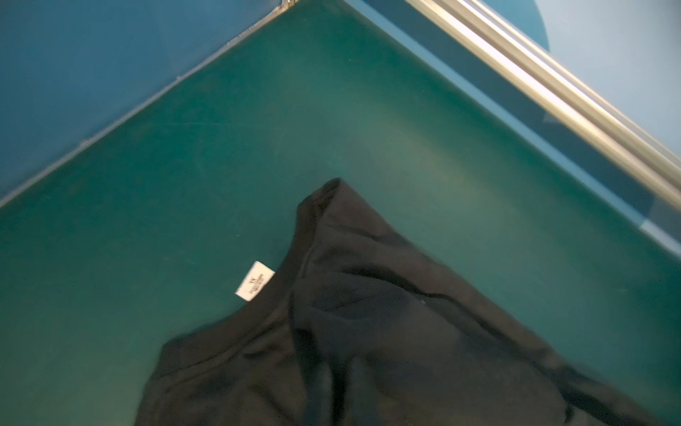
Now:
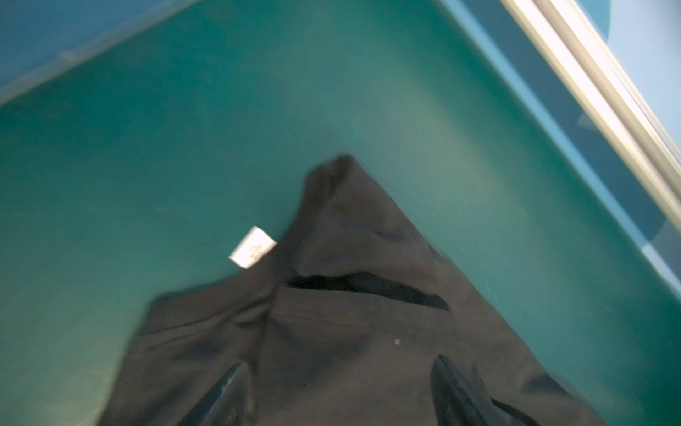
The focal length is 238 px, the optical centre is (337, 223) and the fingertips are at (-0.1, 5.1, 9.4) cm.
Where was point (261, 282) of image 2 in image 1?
[266, 312]
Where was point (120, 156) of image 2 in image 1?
[130, 216]
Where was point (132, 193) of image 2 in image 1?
[143, 247]
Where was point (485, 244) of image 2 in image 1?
[481, 246]
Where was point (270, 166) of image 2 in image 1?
[264, 205]
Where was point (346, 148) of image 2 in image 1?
[333, 176]
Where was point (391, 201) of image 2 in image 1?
[378, 215]
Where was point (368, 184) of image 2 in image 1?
[356, 198]
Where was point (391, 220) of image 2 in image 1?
[381, 228]
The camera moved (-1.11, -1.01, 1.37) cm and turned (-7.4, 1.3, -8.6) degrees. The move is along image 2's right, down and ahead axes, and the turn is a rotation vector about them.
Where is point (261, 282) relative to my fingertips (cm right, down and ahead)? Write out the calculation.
Same point in image 1: (266, 312)
Lens distortion: small, but non-square pixels can throw off triangulation
Estimated depth ≈ 18.2 cm
Right of the camera ≈ -5.8 cm
Down from the camera ≈ 4.2 cm
From the fingertips = (right, down, depth) - fingertips = (-5.8, 4.2, 18.2) - (-0.1, 5.1, 9.4) = (-5.7, -0.9, 8.8) cm
Between the fingers? no
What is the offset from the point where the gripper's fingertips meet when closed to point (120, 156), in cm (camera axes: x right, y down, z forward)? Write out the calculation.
Same point in image 1: (130, 216)
Lens distortion: small
Without the rotation = (130, 216) rotated by (7.4, -1.3, 8.6) degrees = (122, 152)
Disparity in y = 152 - 156 = -4 px, too small to triangulate
Estimated depth ≈ 16.9 cm
Right of the camera ≈ -15.4 cm
Down from the camera ≈ -4.6 cm
From the fingertips = (right, down, depth) - fingertips = (-15.4, -4.6, 16.9) - (-0.1, 5.1, 9.4) = (-15.3, -9.7, 7.5) cm
Between the fingers? no
